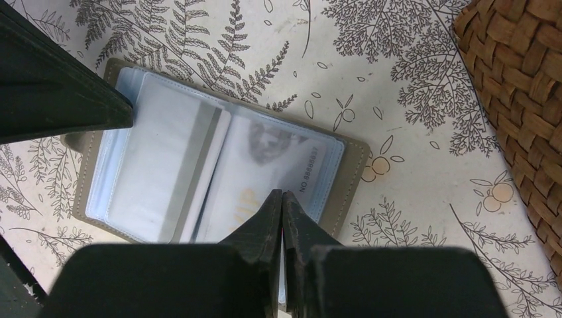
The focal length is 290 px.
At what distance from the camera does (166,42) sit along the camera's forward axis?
16.3 centimetres

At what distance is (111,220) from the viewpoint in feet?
0.59

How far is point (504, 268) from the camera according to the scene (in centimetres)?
14.6

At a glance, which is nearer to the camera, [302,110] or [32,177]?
[302,110]

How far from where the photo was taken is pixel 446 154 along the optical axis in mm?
145

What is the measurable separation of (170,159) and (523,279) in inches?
7.80

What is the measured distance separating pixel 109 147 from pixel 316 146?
0.13 m

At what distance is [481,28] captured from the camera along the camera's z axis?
0.11 meters

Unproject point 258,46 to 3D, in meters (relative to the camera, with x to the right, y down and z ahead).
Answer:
(-0.014, -0.063, 0.155)

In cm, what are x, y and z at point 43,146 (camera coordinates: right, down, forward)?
(-15.7, -1.1, 18.5)

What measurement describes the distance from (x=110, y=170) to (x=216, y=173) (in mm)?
72

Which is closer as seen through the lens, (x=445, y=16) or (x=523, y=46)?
(x=523, y=46)

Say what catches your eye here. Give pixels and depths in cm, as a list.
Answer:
- pale credit card (264, 159): 15.5 cm

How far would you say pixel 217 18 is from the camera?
15.6 centimetres

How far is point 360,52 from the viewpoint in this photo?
0.480ft

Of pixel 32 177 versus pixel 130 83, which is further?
pixel 32 177

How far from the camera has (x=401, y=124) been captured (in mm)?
147

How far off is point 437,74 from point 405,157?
44 millimetres
